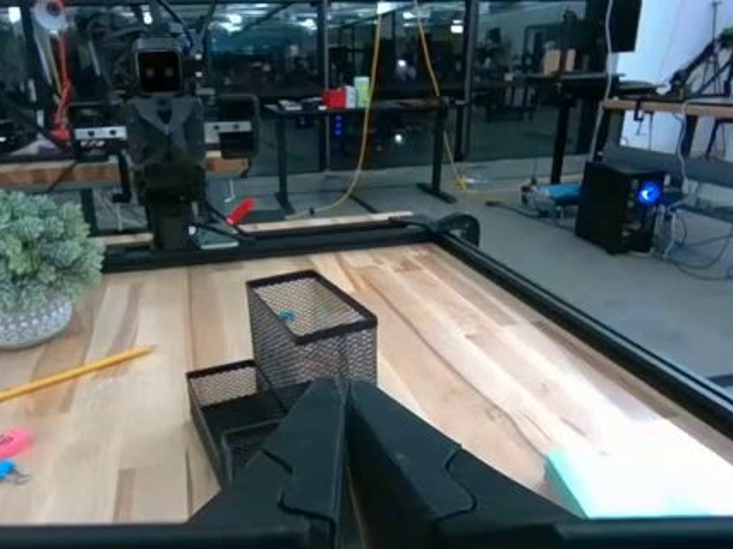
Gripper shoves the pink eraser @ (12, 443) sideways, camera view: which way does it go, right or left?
left
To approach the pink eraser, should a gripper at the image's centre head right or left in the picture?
left
